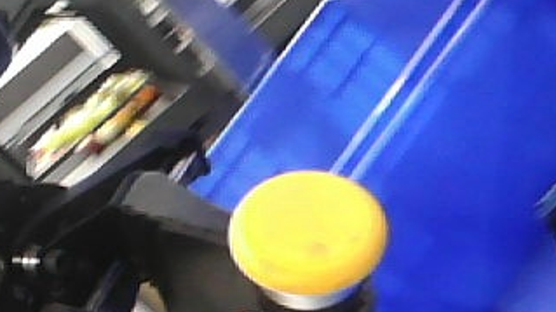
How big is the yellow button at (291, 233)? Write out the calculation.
Real size ~ 3.9 cm
Edges: (229, 233), (387, 233)
Size in the image = 387 - 229 = 158 px
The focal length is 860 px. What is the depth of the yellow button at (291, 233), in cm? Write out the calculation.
Distance from the camera = focal length * real size / size in the image = 860 * 3.9 / 158 = 21.2 cm
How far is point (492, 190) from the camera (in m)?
0.653
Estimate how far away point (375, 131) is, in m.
0.654
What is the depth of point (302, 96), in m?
1.054
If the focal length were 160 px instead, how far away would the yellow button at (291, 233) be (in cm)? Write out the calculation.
Distance from the camera = focal length * real size / size in the image = 160 * 3.9 / 158 = 3.9 cm
